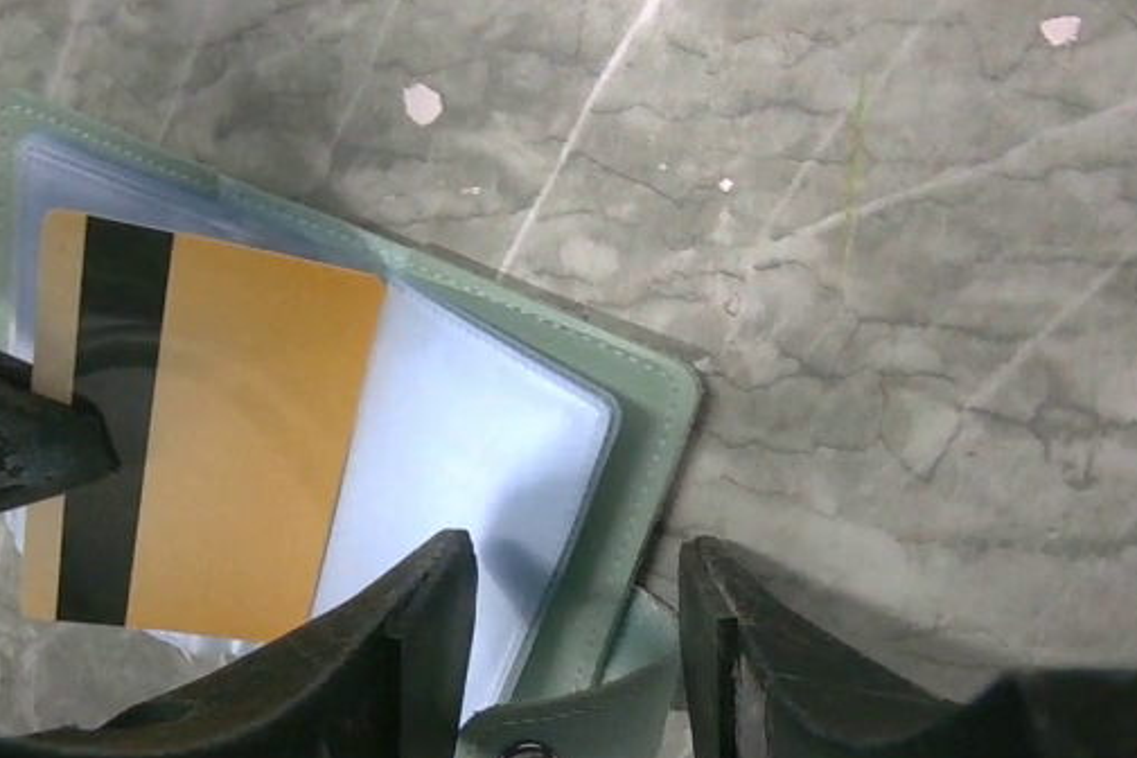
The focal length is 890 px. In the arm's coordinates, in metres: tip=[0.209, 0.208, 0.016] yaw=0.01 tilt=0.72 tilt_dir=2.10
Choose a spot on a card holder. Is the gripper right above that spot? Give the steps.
Card holder: pixel (610, 650)
Where the gripper would land: (611, 527)
Offset right in the image ~ 0.000 m
Offset up in the image ~ -0.025 m
Image right, in the arm's axes = (cos(yaw), sin(yaw)) = (cos(0.01), sin(0.01)) = (1.000, 0.010)
Image up, in the arm's axes = (-sin(yaw), cos(yaw)) = (-0.010, 1.000)
Move = offset right * image right + offset up * image up = 0.000 * (1.000, 0.010) + (-0.025) * (-0.010, 1.000) = (0.000, -0.025) m
Target = tip + move = (0.209, 0.208) + (0.000, -0.025) = (0.209, 0.183) m
Distance to move = sqrt(0.000**2 + (-0.025)**2) = 0.025 m
Lined up (within 0.02 m)? 0.025 >= 0.02, so no
